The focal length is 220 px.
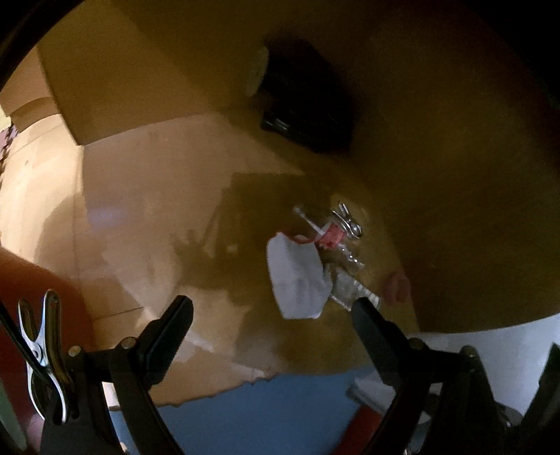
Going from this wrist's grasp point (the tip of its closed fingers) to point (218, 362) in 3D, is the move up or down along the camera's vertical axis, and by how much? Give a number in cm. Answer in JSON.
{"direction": "down", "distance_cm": 13.2}

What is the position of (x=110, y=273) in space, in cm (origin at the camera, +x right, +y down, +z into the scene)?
(-13.5, 3.0, 14.1)

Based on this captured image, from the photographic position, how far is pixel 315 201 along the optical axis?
21.4 centimetres

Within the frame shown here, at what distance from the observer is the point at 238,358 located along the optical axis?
152mm

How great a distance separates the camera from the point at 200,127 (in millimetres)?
205

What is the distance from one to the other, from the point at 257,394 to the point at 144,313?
0.631ft

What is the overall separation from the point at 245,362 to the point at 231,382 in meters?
0.134

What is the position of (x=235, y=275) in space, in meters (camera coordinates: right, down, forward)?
(-0.029, 0.030, 0.171)

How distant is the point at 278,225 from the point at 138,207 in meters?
0.130

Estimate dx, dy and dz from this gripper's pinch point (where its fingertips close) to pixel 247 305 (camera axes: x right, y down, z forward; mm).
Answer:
(-19, 19, 36)

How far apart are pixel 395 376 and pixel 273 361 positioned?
121 mm

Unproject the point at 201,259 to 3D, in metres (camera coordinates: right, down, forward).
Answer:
(-0.057, 0.017, 0.168)

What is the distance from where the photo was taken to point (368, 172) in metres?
0.263

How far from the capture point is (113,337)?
21.3 cm

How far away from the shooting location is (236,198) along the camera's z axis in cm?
19.1

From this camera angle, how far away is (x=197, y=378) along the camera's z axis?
0.232m

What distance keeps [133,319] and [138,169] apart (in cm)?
19.5

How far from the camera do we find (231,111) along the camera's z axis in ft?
0.734

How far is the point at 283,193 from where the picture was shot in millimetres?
207

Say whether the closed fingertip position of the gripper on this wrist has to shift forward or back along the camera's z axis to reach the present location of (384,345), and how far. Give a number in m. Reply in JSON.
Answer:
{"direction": "back", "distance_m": 0.055}

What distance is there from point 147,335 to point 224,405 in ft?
0.795

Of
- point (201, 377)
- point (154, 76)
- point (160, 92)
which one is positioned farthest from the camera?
point (201, 377)

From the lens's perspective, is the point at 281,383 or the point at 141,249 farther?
the point at 281,383

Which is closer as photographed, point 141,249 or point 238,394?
point 141,249

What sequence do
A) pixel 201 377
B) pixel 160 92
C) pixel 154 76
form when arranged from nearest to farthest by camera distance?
pixel 154 76
pixel 160 92
pixel 201 377

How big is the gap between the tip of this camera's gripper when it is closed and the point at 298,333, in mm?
68

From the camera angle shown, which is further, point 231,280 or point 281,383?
point 281,383
